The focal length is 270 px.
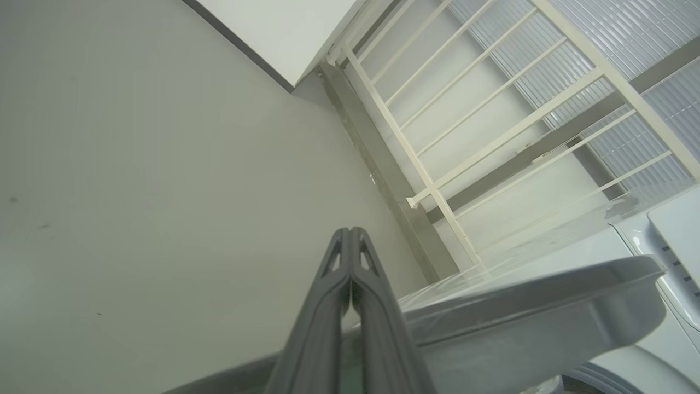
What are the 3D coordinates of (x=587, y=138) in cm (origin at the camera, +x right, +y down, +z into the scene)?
(78.6, -25.0, 86.1)

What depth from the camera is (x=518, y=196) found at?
102.0 centimetres

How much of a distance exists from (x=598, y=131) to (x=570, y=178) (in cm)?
17.1

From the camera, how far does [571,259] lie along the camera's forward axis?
384 millimetres

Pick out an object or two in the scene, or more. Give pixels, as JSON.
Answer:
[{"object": "white railing", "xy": [492, 109]}]

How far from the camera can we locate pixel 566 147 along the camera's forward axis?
0.912 m

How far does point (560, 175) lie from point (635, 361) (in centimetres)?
74.4

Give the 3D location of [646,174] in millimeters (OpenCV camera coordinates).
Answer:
(916, -123, 788)

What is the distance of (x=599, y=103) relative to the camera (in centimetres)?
83.4

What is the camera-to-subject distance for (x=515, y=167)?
39.63 inches

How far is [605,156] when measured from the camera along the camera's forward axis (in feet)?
2.793

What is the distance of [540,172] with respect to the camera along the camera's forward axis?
969 mm

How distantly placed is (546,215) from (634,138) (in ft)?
1.142

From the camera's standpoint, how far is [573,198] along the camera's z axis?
921 mm
